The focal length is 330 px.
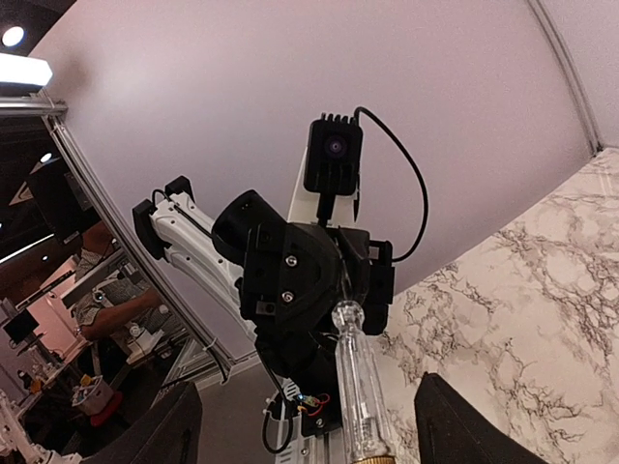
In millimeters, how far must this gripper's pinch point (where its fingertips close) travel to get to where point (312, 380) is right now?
394

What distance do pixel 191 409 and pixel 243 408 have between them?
548 millimetres

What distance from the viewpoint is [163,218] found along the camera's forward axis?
1.375 feet

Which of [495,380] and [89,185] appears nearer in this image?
[495,380]

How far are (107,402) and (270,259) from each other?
2283 millimetres

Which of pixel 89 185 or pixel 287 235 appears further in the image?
pixel 89 185

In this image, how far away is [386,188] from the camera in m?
0.62

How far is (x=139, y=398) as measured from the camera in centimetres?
223.6

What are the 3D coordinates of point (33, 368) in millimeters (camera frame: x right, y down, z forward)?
(-2306, 1193, 2037)

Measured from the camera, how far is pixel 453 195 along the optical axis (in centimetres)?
62.3

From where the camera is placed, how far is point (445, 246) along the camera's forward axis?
2.136ft

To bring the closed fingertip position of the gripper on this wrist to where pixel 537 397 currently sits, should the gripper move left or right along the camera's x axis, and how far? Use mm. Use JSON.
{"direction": "right", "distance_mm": 242}

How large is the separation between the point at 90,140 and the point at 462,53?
79.3 cm

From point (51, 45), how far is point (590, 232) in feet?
3.69

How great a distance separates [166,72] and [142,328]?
1037 mm

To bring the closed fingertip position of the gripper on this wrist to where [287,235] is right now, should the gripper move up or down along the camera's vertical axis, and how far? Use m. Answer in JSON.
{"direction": "up", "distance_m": 0.048}

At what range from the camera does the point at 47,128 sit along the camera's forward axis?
1.855ft

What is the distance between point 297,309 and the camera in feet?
0.59

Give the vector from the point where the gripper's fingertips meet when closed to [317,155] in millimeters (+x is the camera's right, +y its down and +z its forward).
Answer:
(8, -100, 123)

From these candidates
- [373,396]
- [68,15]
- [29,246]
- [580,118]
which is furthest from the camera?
[29,246]

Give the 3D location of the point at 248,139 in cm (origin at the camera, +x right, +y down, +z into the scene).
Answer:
(-10.1, -16.8, 60.4)

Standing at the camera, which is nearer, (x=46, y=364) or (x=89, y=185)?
(x=89, y=185)

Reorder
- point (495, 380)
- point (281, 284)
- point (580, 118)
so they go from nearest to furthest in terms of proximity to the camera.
1. point (281, 284)
2. point (495, 380)
3. point (580, 118)

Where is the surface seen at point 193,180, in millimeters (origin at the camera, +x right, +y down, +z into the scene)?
(-212, -97, 625)

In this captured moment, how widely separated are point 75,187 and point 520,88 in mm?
1069

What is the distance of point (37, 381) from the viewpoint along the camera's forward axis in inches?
79.64

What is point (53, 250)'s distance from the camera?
130.17 inches
